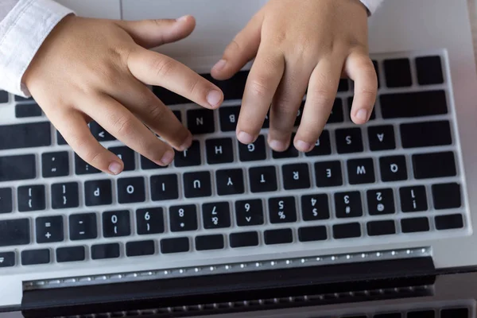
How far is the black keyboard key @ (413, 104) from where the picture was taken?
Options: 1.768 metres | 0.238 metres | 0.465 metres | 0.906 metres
0.465 metres
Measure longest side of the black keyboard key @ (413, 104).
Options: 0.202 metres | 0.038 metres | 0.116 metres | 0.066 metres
0.038 metres
